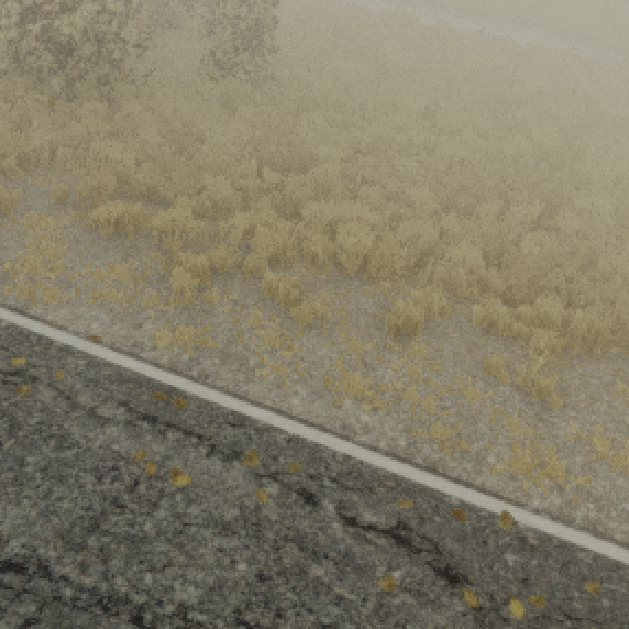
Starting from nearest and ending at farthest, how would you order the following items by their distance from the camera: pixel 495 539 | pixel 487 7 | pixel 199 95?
pixel 495 539 → pixel 199 95 → pixel 487 7

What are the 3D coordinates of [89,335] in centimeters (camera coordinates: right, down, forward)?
(-245, 19, 775)

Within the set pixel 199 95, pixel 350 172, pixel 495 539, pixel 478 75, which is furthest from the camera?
pixel 478 75

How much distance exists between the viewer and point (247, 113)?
45.7ft

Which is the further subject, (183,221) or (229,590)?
(183,221)

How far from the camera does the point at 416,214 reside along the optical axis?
1086 cm

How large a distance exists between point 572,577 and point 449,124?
430 inches

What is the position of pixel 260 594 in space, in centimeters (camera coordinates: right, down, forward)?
(-39, 201, 533)

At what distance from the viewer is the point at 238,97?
14.4 m

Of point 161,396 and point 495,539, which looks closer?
point 495,539

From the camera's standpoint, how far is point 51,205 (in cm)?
1019

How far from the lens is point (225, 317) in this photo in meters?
8.44

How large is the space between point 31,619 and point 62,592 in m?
0.25

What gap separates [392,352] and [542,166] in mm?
6833

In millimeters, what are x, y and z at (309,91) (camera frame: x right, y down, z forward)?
(-119, -5129, 15616)

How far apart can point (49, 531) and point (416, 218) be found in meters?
7.17

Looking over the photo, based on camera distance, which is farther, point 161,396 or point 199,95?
point 199,95

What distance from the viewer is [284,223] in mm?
10199

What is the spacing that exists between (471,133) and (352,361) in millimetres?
7476

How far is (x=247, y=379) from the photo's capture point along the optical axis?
7.55m

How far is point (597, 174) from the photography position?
12991 millimetres

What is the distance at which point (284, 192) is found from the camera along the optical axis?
35.7 feet

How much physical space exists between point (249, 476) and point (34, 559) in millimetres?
1786
